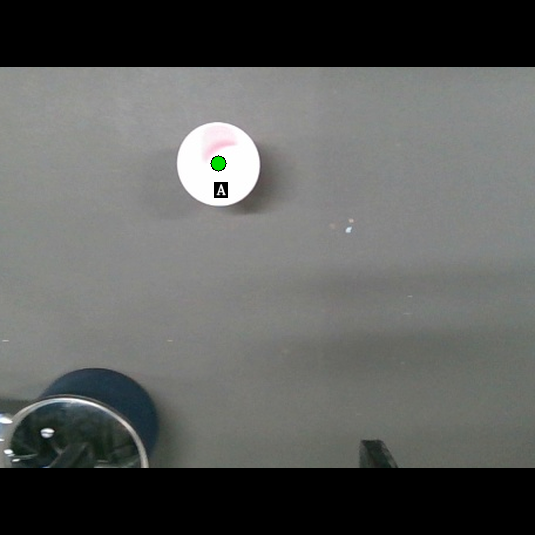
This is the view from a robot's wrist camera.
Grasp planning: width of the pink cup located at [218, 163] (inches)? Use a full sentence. The pink cup located at [218, 163] measures 3.2 in across.
